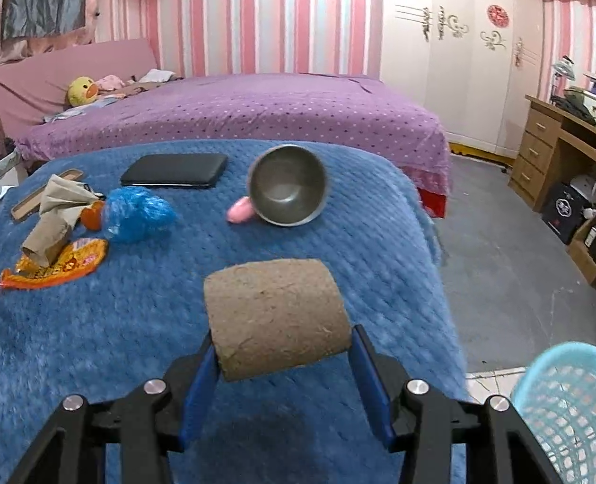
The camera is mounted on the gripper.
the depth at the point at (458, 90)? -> about 74.7in
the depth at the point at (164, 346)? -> about 6.9in
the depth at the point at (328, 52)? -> about 92.8in
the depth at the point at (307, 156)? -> about 10.7in
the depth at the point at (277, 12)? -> about 83.9in
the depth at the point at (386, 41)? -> about 69.4in
